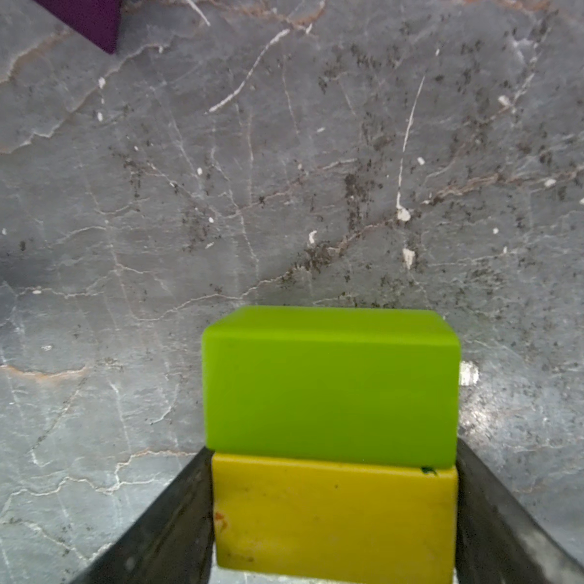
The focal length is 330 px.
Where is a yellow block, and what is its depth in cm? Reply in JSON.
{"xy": [308, 518], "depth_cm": 7.5}
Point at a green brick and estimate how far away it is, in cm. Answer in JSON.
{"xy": [328, 384], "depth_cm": 7.3}
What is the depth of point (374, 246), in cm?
10.0
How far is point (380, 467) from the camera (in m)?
0.073
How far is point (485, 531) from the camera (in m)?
0.065
